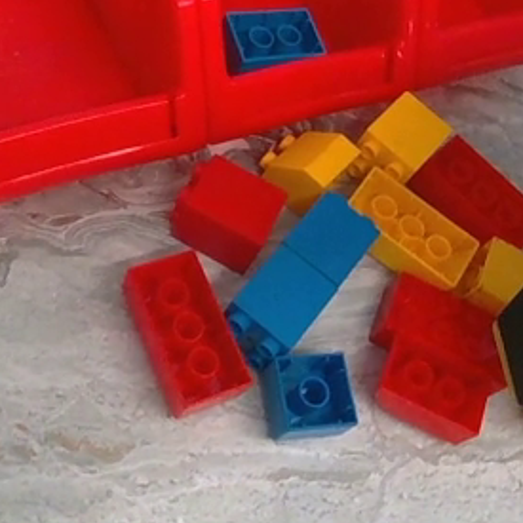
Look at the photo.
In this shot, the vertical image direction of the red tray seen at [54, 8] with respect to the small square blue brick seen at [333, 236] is up.
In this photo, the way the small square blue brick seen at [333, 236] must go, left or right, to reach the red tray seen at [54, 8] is left.
